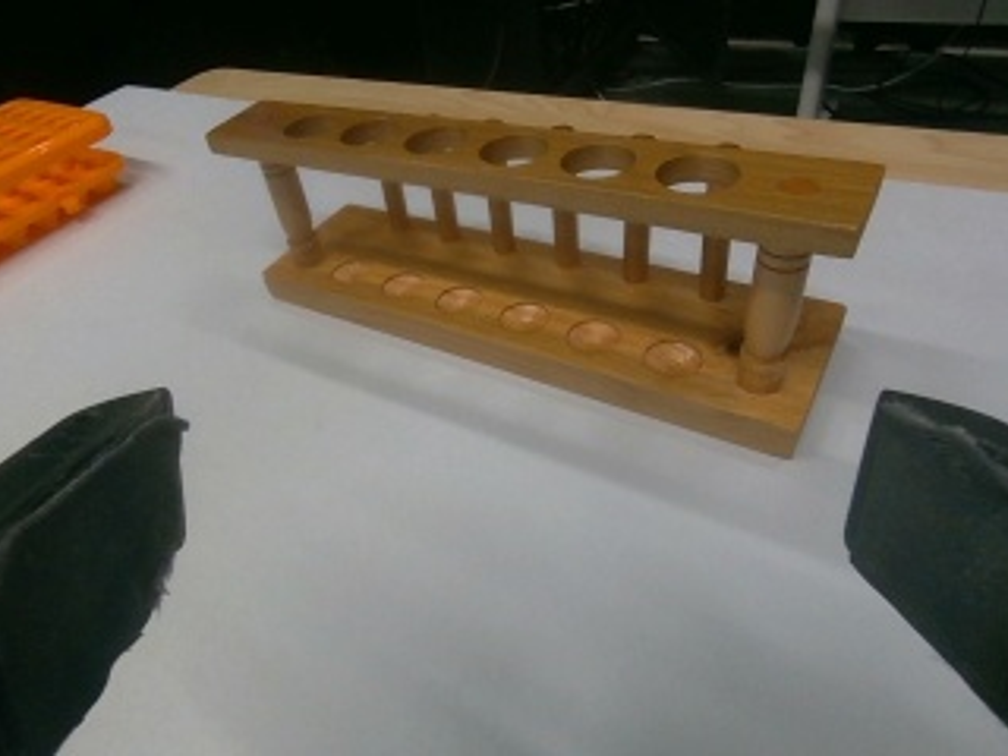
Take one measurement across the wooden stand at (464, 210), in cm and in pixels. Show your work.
True size ≈ 25.2 cm
Edges: (208, 140), (843, 315)
Apparent size = sqrt((843 - 208)^2 + (315 - 140)^2) = 659 px
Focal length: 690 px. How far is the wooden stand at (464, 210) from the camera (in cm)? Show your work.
Distance from the camera = focal length * true size / apparent size = 690 * 25.2 / 659 = 26.4 cm
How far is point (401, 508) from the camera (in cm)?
23.2
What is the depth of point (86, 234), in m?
0.425
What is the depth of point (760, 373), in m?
0.218
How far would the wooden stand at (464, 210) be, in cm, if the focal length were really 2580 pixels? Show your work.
Distance from the camera = focal length * true size / apparent size = 2580 * 25.2 / 659 = 98.7 cm
